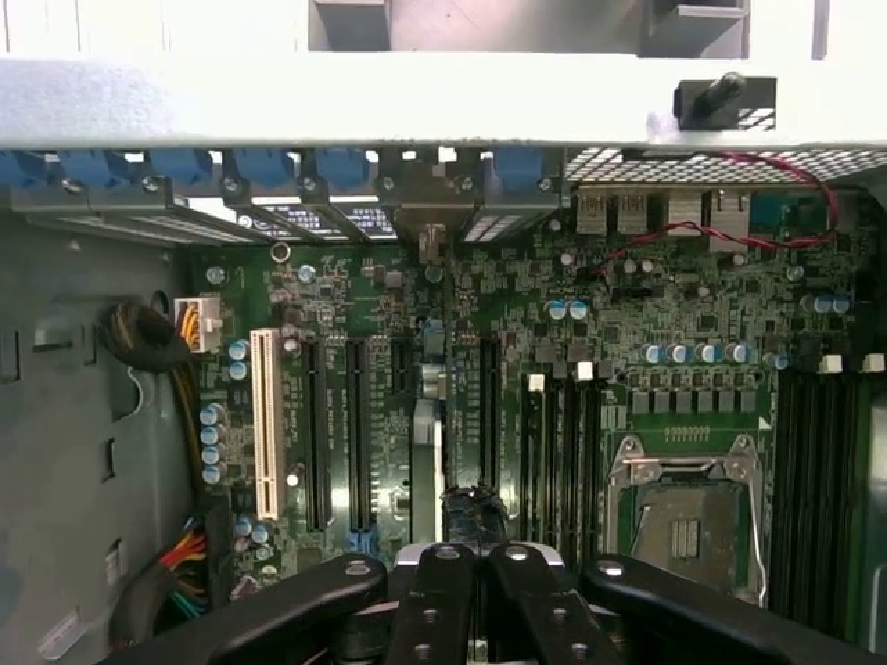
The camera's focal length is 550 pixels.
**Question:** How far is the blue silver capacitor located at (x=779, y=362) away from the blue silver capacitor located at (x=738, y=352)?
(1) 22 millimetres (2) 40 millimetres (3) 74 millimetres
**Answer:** 1

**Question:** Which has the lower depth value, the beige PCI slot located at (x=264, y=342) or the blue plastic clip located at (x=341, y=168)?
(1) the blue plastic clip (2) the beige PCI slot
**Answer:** 1

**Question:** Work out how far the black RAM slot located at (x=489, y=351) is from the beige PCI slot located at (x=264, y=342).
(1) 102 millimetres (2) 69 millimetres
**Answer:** 1

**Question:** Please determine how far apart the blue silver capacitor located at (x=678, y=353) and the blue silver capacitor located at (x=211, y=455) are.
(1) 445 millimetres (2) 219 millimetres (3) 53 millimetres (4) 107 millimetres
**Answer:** 2

